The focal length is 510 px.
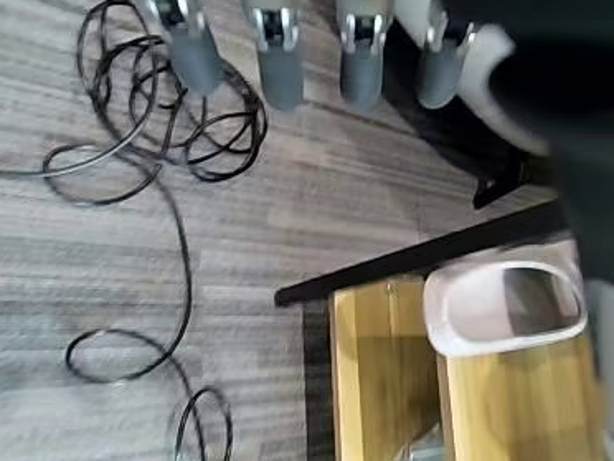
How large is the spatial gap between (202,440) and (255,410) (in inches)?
2.83

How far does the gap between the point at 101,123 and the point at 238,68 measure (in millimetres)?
216

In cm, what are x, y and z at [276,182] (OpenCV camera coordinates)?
(-4.3, -6.6, 73.7)

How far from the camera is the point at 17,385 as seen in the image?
52.8 centimetres

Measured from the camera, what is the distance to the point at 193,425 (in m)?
0.604

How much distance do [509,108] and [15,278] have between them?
0.573 meters

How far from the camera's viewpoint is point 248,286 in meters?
0.673

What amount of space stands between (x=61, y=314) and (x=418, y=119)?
0.639m

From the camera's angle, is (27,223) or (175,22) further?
(27,223)

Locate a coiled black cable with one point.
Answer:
(147, 111)

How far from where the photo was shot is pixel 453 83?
163 mm

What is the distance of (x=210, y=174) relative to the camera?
685 millimetres

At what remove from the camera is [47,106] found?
0.611m

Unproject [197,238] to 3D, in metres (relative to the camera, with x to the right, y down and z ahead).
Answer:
(-0.137, 0.011, 0.656)

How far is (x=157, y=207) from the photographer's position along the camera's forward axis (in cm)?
64.1

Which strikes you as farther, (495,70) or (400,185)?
(400,185)

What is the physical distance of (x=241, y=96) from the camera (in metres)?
0.745

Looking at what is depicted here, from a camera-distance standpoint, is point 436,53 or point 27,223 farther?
point 27,223
